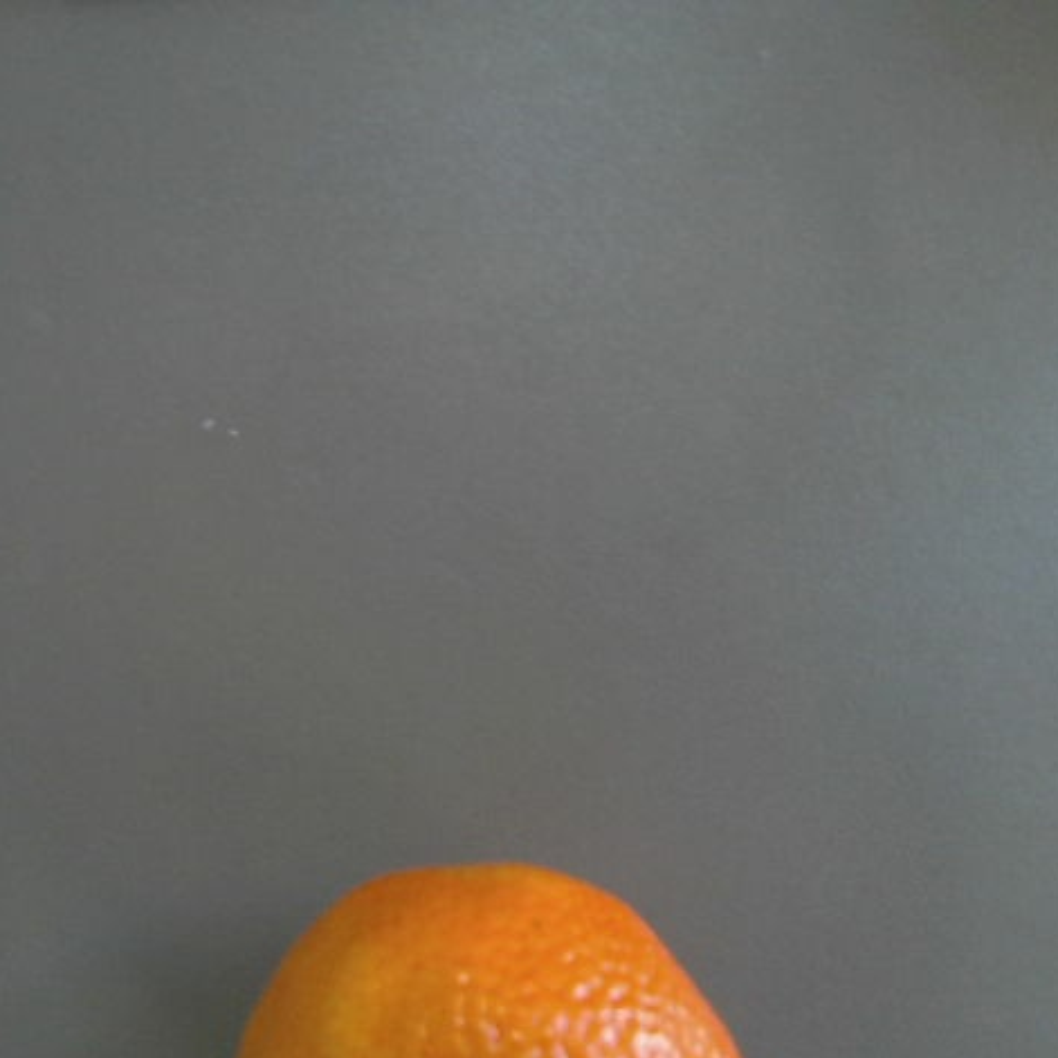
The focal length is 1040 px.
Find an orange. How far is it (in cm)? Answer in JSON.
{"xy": [470, 971], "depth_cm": 12.6}
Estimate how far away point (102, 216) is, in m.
0.205
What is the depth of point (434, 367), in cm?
19.8
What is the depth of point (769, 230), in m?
0.199
